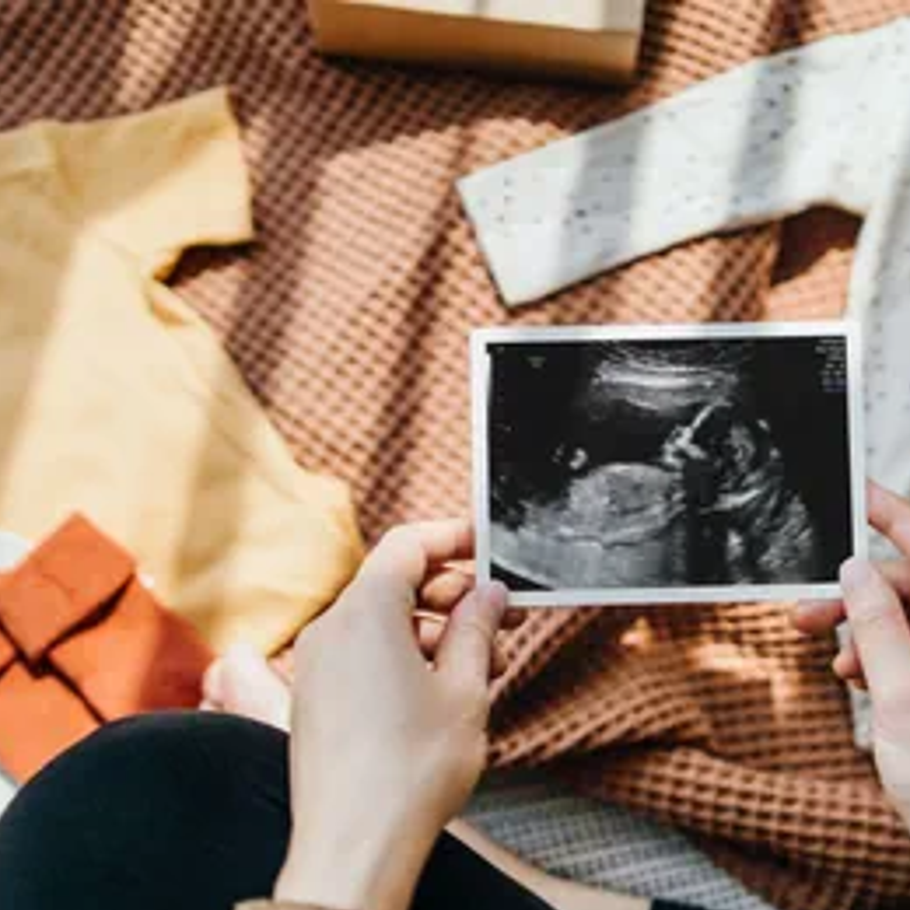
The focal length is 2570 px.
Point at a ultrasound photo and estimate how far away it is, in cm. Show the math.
Location: (666, 463)
Endpoints: (477, 463), (855, 460)
Span in the image = √((855 - 477)² + (463 - 460)²) = 378 px
Real span ≈ 11.2 cm
Distance from the camera = focal length × real span / span in the image = 2570 × 11.2 / 378 = 76.1 cm
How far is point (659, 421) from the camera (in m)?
0.761
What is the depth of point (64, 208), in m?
0.902
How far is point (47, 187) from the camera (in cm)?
90.3
